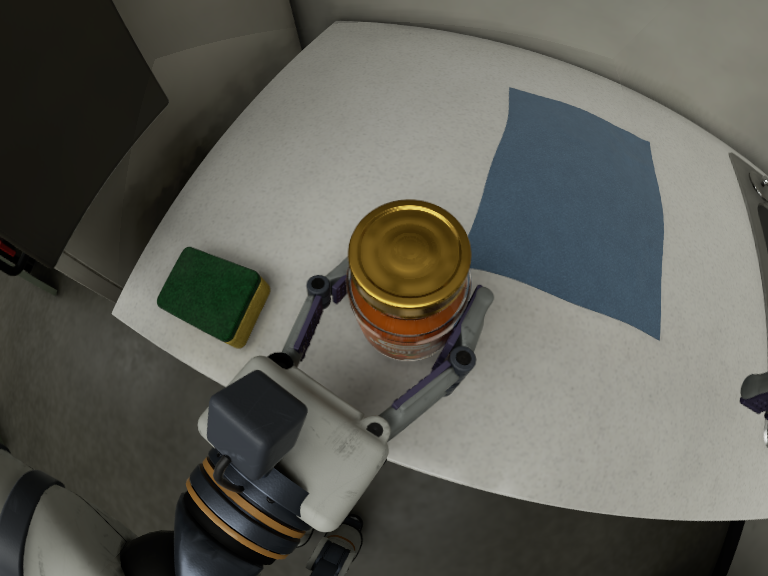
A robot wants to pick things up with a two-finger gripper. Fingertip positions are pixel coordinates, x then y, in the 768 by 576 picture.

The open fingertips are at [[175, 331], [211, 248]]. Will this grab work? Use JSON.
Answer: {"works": true}

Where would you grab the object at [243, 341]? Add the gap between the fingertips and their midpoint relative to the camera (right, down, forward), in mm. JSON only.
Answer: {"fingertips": [[196, 341], [237, 258]], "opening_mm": 87, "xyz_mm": [-154, 10, 286]}

